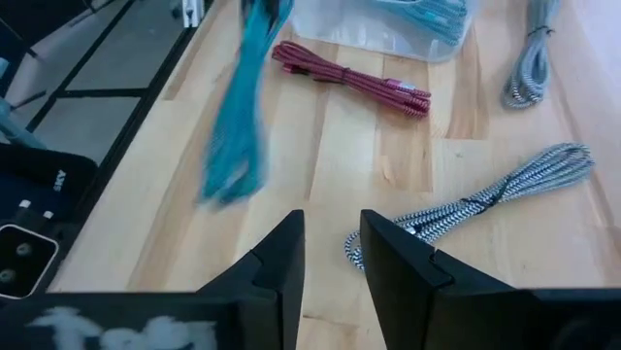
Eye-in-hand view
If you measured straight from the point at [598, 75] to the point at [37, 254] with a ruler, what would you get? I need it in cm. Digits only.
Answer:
44.6
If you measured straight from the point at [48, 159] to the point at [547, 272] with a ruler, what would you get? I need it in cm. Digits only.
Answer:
42.4
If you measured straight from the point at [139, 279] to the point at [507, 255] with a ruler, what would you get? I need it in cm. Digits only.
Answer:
24.7
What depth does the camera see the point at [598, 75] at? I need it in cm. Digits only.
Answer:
24.8
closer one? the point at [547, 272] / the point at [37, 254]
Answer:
point at [547, 272]
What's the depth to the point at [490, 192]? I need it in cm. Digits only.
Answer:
20.0
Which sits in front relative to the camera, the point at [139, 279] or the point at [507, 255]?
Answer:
point at [507, 255]
